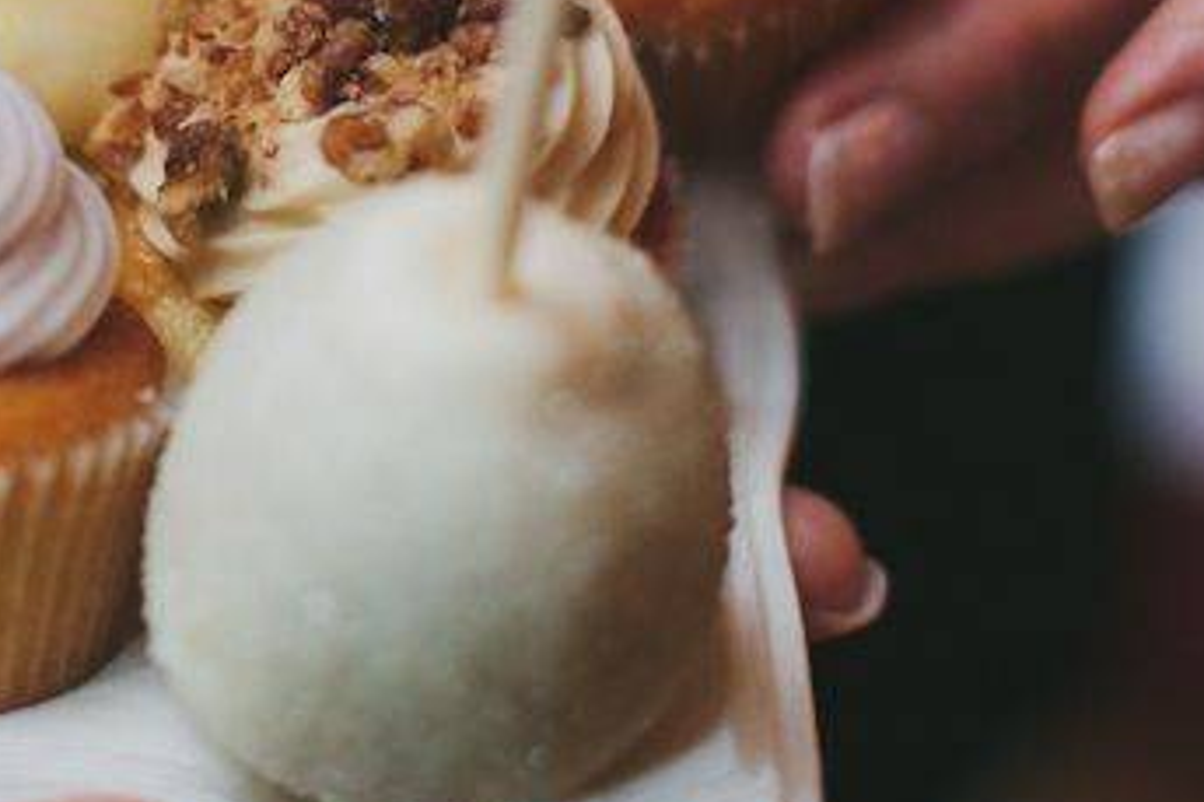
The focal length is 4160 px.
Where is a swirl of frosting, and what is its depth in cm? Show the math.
Location: (558, 176)
Edge pixels: (152, 239), (656, 113)
Span in the image = √((656 − 152)² + (239 − 113)²) = 520 px
True span ≈ 4.5 cm
Distance from the camera = focal length × true span ÷ span in the image = 4160 × 4.5 ÷ 520 = 36.0 cm
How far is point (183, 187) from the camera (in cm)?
35.9
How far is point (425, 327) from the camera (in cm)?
31.2
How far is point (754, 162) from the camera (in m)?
0.41
